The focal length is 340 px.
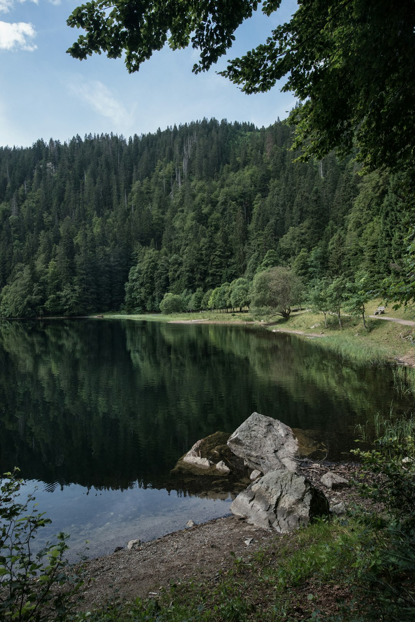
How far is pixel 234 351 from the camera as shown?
112ft

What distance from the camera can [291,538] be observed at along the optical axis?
6496 mm

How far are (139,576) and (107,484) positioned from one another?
5.08 metres

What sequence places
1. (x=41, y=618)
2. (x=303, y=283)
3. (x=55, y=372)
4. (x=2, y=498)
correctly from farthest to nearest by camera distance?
(x=303, y=283) → (x=55, y=372) → (x=2, y=498) → (x=41, y=618)

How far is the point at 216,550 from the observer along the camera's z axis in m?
6.71

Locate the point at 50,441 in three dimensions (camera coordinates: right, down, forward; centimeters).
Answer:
(-654, 542, 1438)

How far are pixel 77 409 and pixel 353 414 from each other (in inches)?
542

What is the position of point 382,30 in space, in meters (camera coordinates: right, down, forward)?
(2.15, -3.44, 4.23)

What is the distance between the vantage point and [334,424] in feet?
46.9

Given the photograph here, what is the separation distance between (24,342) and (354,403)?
42983 mm

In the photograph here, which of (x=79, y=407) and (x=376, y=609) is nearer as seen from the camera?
(x=376, y=609)

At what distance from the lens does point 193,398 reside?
19.4 meters

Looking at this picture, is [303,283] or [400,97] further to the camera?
[303,283]

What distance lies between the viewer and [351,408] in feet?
53.5

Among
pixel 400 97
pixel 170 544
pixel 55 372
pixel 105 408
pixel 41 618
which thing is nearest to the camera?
pixel 41 618

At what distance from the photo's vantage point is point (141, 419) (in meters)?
16.4

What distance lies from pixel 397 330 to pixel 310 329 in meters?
17.3

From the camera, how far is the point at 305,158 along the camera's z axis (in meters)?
7.03

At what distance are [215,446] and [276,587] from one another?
26.2ft

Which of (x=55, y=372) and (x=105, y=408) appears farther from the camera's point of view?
(x=55, y=372)

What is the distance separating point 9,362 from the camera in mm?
31875

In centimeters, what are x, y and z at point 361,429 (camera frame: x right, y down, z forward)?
(594, 455, 1329)

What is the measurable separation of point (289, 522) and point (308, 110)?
8.13m
